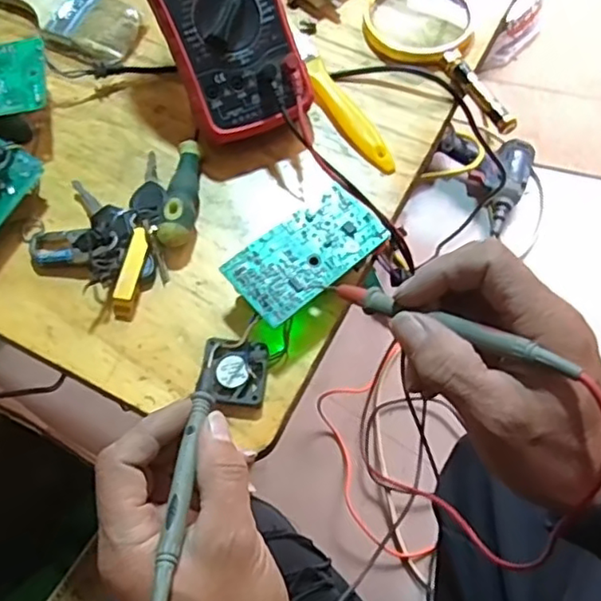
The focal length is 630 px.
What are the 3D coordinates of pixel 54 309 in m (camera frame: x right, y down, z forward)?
(-0.165, 0.006, 0.424)

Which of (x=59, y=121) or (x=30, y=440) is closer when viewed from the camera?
(x=59, y=121)

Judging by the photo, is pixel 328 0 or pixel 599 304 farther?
pixel 599 304

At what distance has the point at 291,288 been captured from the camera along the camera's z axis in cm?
39.3

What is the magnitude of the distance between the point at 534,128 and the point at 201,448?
101.6 cm

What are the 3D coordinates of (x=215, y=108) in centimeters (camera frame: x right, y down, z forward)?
(-5.9, -13.4, 44.1)

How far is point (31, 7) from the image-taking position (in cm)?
51.7

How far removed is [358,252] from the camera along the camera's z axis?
40.2 centimetres

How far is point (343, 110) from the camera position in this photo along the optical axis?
18.87 inches

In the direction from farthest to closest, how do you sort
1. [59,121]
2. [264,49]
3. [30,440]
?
[30,440]
[59,121]
[264,49]

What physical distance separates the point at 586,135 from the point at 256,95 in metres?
0.877

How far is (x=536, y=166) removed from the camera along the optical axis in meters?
1.091

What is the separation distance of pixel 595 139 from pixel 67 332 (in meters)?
1.017

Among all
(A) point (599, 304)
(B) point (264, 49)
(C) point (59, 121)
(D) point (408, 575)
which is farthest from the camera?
(A) point (599, 304)

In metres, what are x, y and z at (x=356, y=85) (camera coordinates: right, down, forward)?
(0.044, -0.170, 0.500)

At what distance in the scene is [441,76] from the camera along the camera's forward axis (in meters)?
0.493

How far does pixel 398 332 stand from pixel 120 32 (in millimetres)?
362

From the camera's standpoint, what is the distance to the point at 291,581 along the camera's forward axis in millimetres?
358

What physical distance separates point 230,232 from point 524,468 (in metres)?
0.258

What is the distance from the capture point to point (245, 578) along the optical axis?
11.04 inches

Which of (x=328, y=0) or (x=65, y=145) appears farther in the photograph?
(x=328, y=0)

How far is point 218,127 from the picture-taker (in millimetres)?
442

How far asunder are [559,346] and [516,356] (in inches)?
0.73
